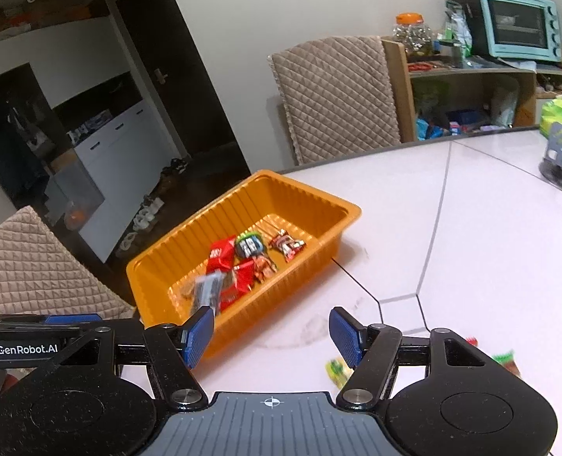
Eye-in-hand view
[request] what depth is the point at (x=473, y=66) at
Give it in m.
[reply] 0.752 m
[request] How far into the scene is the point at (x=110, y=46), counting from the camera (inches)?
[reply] 81.2 in
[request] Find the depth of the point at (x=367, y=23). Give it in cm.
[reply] 98.1 cm
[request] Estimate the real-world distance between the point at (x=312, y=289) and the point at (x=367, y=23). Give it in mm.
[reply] 1192 mm
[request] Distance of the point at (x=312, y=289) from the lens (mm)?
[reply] 346 mm
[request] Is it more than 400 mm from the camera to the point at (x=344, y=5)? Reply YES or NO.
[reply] YES
